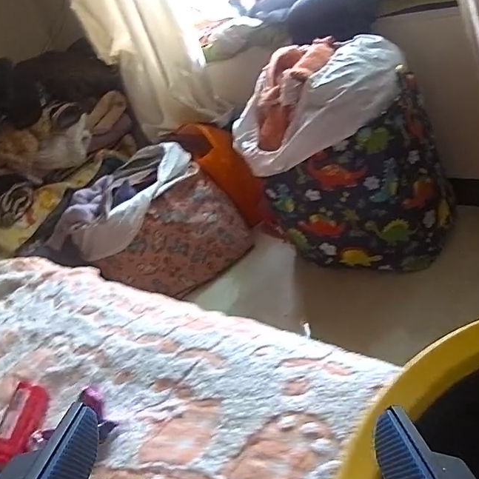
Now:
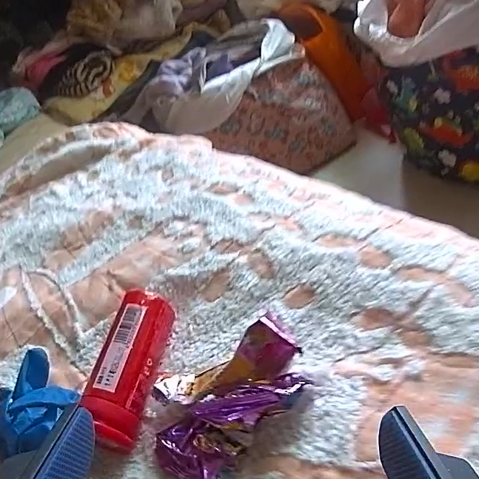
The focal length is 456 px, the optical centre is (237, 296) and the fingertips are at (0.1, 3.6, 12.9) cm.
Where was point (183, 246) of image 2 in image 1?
[58, 352]
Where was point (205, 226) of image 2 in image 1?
[72, 338]
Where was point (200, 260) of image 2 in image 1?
[66, 360]
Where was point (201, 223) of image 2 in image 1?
[70, 335]
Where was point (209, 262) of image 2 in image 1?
[71, 361]
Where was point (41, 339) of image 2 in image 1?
out of view
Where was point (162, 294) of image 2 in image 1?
[43, 383]
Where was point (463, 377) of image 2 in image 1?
[208, 412]
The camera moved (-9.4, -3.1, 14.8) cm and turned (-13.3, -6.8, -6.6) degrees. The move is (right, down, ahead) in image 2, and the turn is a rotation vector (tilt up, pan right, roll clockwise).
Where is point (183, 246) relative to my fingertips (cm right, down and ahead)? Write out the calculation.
Match in image 1: (58, 352)
Lens distortion: too large to triangulate
Estimated depth ~ 31.8 cm
Right of the camera = (x - centre x) * depth / focal length = (183 - 237) * 31.8 / 456 = -3.8 cm
Down from the camera = (y - centre y) * depth / focal length = (246 - 296) * 31.8 / 456 = -3.5 cm
From the fingertips = (right, down, depth) - fingertips = (-3.8, -3.5, 31.8) - (0.1, 3.6, 12.9) = (-3.9, -7.1, 18.9) cm
Between the fingers? no
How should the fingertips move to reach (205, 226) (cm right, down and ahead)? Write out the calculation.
Match in image 1: (72, 338)
Lens distortion: too large to triangulate
Estimated depth ~ 32.9 cm
Right of the camera = (x - centre x) * depth / focal length = (205 - 237) * 32.9 / 456 = -2.3 cm
Down from the camera = (y - centre y) * depth / focal length = (226 - 296) * 32.9 / 456 = -5.1 cm
From the fingertips = (right, down, depth) - fingertips = (-2.3, -5.1, 32.9) - (0.1, 3.6, 12.9) = (-2.4, -8.7, 20.0) cm
Between the fingers? no
